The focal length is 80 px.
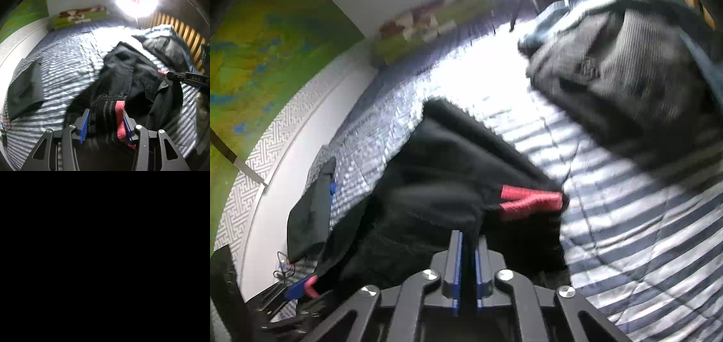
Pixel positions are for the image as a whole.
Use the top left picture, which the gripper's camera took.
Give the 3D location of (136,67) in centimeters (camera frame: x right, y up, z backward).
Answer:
(9.2, 6.5, -22.2)

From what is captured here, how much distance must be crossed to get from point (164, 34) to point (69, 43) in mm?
563

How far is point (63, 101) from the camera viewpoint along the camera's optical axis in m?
0.22

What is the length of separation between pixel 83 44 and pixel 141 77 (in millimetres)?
339

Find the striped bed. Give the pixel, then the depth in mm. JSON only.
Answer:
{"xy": [68, 61], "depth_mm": 305}

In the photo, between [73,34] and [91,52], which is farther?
[73,34]

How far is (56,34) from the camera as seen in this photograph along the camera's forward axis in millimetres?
603

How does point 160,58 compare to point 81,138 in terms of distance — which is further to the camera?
point 160,58

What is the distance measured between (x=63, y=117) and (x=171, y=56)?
482 mm

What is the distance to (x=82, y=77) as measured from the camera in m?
0.26

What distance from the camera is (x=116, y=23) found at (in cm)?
63.9

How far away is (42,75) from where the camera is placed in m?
0.28

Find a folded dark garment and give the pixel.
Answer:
(24, 84)

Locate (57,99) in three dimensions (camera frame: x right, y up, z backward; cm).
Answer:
(-14.9, -3.0, -22.0)

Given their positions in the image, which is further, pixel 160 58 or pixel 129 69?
pixel 160 58

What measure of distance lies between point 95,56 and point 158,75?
241 mm

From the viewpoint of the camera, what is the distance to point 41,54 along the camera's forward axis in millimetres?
388

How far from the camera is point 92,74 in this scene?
25.9 centimetres

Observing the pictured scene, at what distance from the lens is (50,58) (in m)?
0.34
